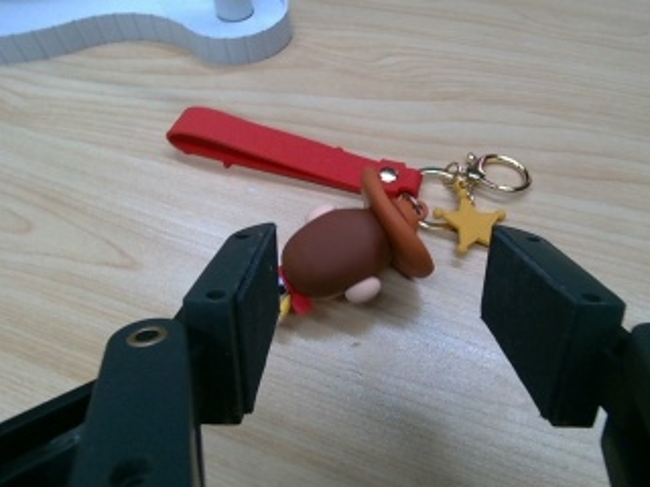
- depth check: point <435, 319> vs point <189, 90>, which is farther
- That would be point <189, 90>.
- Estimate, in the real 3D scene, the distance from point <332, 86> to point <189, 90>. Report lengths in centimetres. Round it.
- That's roughly 7 cm.
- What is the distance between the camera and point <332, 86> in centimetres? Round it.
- Roughly 22 cm.
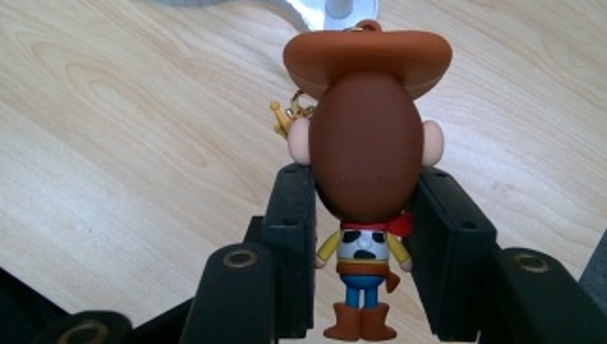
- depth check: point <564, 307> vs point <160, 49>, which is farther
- That would be point <160, 49>.
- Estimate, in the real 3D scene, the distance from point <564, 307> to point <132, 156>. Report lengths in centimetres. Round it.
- That's roughly 29 cm.
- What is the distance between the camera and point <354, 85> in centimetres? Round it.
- Roughly 10 cm.
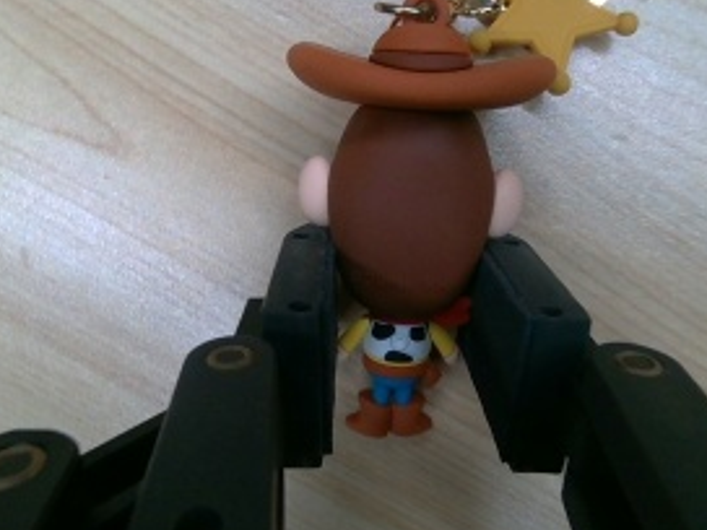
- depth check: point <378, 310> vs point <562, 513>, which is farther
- That would be point <562, 513>.
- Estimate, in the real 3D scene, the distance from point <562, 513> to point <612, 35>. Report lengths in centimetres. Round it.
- That's roughly 10 cm.
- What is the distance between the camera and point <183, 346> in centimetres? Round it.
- Roughly 11 cm.
